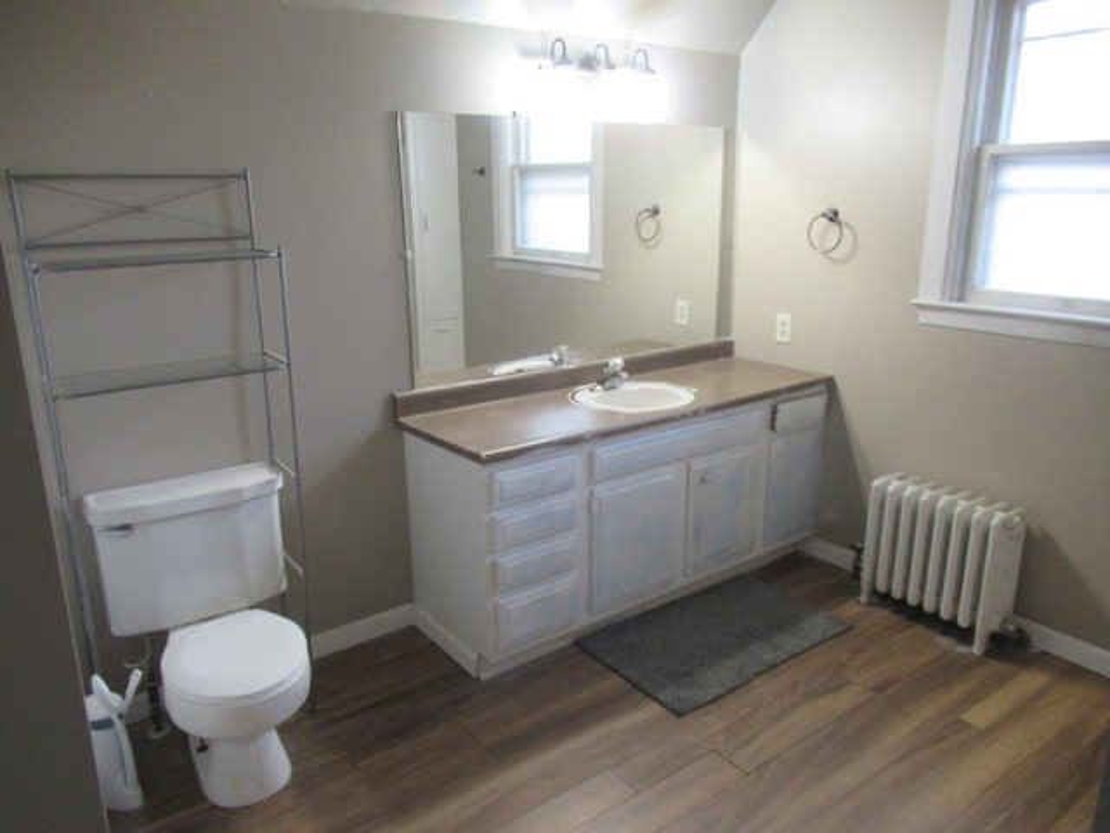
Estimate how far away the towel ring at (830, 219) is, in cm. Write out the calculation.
Edge pixels: (826, 207), (826, 256)
Physical size parallel to the image plane ≈ 18.9 cm
Size in the image = 256 − 207 = 49 px
Focal length ≈ 810 px
Distance from the camera = focal length × physical size / size in the image = 810 × 18.9 / 49 = 312.4 cm
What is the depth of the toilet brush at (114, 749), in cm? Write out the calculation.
Edge pixels: (132, 669), (133, 811)
Physical size parallel to the image plane ≈ 36.9 cm
Size in the image = √((133 − 132)² + (811 − 669)²) = 142 px
Distance from the camera = focal length × physical size / size in the image = 810 × 36.9 / 142 = 210.5 cm
